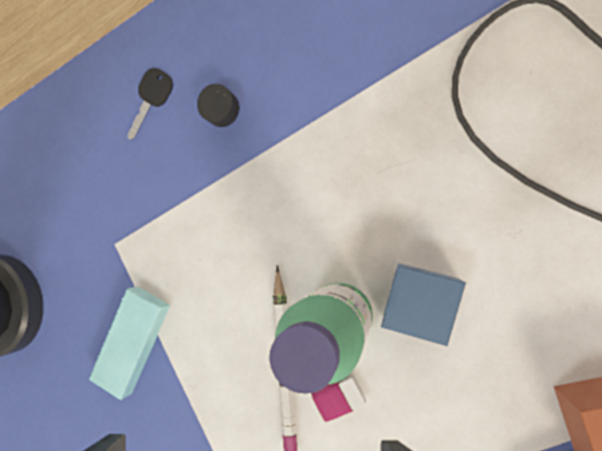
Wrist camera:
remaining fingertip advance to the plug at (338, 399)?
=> ~16.4cm.
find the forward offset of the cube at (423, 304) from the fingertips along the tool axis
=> ~12.2cm.
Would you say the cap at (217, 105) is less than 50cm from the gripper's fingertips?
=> Yes.
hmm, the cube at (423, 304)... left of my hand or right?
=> Right.
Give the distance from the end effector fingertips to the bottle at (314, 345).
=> ~5.9cm.
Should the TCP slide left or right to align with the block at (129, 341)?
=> Left.
